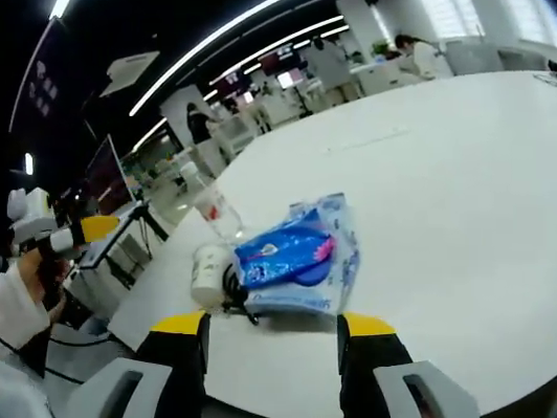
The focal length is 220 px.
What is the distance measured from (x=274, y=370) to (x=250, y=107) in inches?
137.69

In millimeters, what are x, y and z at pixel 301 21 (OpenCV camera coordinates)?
(663, -4878, 4211)

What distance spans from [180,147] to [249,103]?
214.4 cm

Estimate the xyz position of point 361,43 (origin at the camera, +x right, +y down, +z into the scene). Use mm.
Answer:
(2280, -4389, 4372)

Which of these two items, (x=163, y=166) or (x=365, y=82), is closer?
(x=365, y=82)

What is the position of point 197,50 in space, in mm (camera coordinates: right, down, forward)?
(-1568, -3166, 3365)

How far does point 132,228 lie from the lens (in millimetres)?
1695

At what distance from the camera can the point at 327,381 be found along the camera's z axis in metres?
0.160

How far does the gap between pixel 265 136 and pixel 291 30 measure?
207.51 inches

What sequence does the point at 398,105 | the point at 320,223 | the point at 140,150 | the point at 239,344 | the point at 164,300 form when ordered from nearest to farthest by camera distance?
the point at 239,344 < the point at 320,223 < the point at 164,300 < the point at 398,105 < the point at 140,150

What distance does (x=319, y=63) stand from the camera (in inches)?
96.57

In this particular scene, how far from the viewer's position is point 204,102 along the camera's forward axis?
4.353 metres

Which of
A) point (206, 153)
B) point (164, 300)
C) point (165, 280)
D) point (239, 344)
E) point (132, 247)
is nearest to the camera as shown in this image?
point (239, 344)

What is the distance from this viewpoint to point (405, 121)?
21.05 inches

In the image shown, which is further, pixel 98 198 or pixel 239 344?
pixel 98 198

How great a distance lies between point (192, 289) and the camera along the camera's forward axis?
29.4 cm

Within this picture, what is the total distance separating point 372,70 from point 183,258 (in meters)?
3.379

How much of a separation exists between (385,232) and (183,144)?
199.92 inches

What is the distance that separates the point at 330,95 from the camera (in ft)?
9.166

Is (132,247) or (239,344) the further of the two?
(132,247)

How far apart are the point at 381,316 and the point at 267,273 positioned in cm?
14.4

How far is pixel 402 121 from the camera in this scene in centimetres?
54.5

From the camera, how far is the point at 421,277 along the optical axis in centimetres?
20.1
